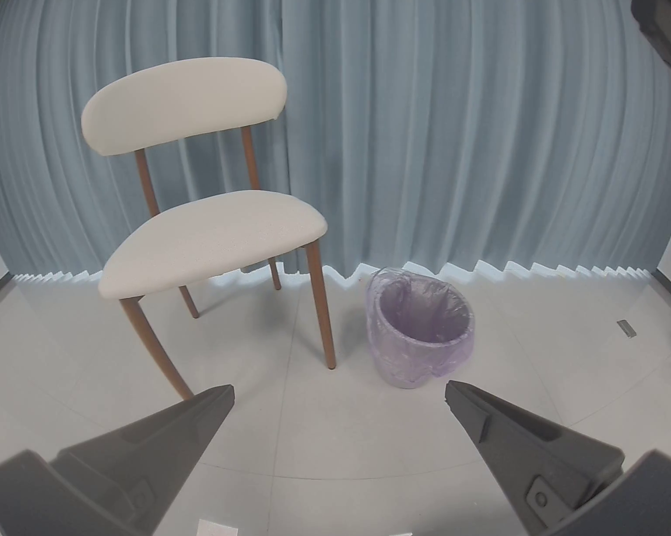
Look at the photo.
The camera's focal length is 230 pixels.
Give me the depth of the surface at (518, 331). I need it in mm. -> Maybe 674 mm.
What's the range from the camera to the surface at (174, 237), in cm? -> 34.6 cm, roughly.
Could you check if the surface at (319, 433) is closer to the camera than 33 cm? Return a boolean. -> false
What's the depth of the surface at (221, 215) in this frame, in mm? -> Roughly 420 mm.
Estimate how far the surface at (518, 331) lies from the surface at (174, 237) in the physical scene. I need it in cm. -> I'd say 106.0 cm.
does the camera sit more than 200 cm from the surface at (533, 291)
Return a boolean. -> false
